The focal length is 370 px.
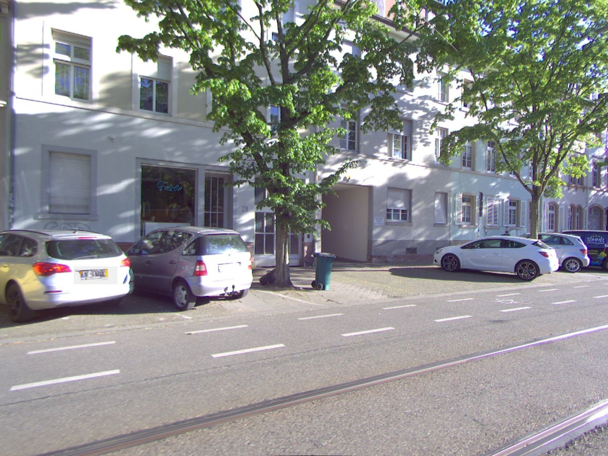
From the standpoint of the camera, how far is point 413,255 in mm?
18509

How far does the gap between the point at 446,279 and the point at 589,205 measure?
2422 cm

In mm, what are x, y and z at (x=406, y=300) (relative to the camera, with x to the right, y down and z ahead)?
(2304, 1548, 8297)

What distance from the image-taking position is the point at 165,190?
20.5 m

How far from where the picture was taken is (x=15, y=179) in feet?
35.7

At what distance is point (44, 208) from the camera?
36.8ft

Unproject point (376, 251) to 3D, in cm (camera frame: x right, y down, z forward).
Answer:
(340, 107, 1737)

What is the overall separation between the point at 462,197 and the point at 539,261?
9.63m

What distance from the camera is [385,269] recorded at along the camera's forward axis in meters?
13.8

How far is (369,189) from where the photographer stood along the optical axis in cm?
1723

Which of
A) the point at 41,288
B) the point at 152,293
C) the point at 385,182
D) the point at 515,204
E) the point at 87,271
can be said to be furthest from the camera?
the point at 515,204

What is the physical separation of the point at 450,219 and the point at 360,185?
226 inches

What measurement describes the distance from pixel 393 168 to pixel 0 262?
15.1 metres

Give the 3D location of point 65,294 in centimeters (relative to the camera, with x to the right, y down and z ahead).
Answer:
(-387, 104, 619)

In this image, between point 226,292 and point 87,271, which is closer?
point 87,271

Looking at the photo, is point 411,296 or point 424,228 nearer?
point 411,296

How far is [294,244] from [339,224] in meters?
3.95

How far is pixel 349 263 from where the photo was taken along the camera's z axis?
15290 millimetres

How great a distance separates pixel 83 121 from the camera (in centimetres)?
1168

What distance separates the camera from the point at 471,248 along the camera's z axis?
46.5 ft

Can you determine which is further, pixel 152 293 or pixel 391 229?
pixel 391 229

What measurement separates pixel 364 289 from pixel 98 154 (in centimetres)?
906

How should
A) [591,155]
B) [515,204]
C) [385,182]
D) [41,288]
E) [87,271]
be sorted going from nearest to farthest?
[41,288], [87,271], [385,182], [515,204], [591,155]
